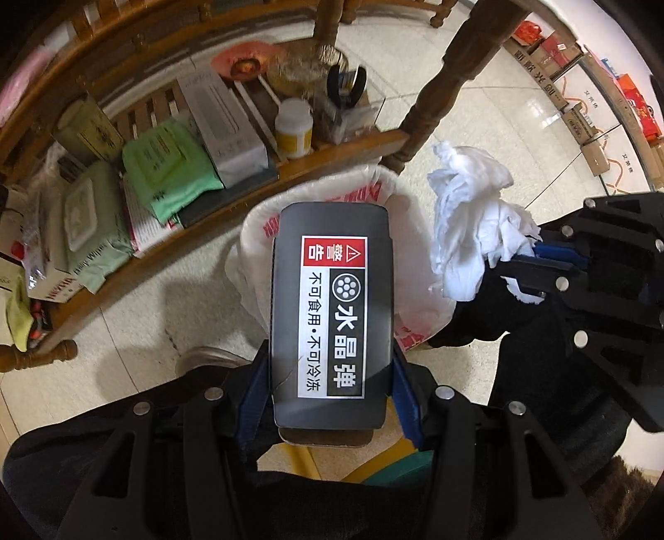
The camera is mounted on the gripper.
**I'd like to know the distance between the spot at pixel column 332, row 216 and the spot at pixel column 253, row 385. Report lengths in millimetres. Answer in JSON.**
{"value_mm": 71}

**What's the z-distance of the spot at pixel column 332, row 216 from the camera? Report lengths in millimetres. Answer in JSON.**
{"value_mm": 101}

**What distance separates the spot at pixel column 210, row 315 from the camera? Report lengths in millimetres. Answer in JSON.**
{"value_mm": 470}

**From where the camera stands, is the spot at pixel column 307, row 229 or the spot at pixel column 421, row 421 closer? Answer in JSON.**
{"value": "spot at pixel column 421, row 421"}

